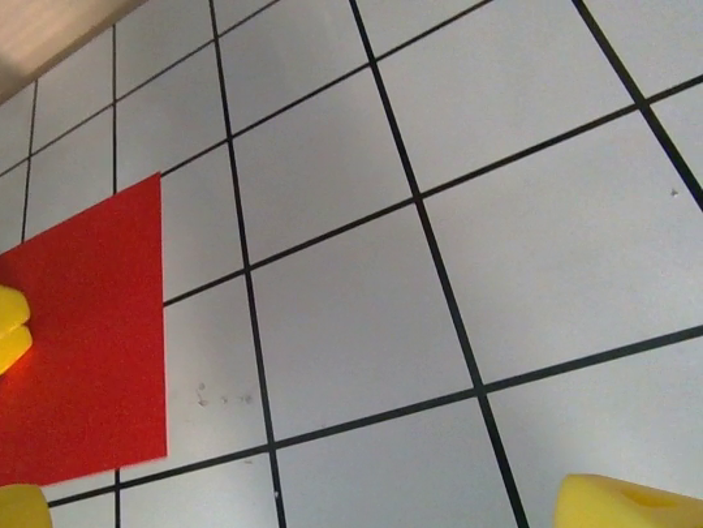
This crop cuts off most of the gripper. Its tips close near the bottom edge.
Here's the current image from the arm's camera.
estimated depth of the paper @ (x=85, y=353) (centimetres): 33
required lateral move for the paper @ (x=85, y=353): left
